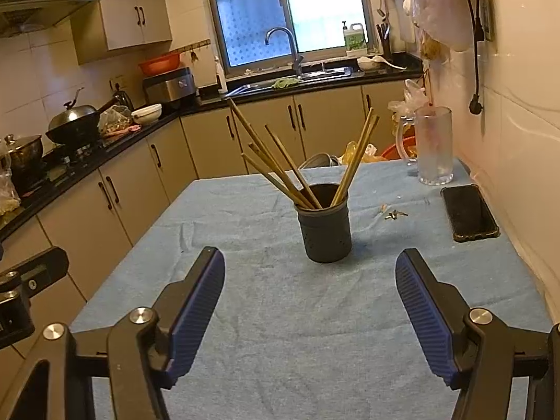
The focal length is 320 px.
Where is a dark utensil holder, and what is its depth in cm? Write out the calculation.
Location: (327, 235)
Endpoints: (319, 184), (326, 262)
Span in pixels = √((326 - 319)² + (262 - 184)²) = 78 px
Real span ≈ 12.2 cm
Depth = focal length · real span / span in pixels = 320 · 12.2 / 78 = 50.1 cm
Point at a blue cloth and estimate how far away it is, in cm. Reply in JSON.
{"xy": [309, 377], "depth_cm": 29.7}
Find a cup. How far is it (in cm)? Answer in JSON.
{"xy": [434, 122], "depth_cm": 58.5}
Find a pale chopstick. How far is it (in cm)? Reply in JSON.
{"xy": [306, 190], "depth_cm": 49.6}
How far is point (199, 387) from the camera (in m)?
0.29
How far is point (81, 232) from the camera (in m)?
1.02
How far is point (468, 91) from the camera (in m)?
0.89
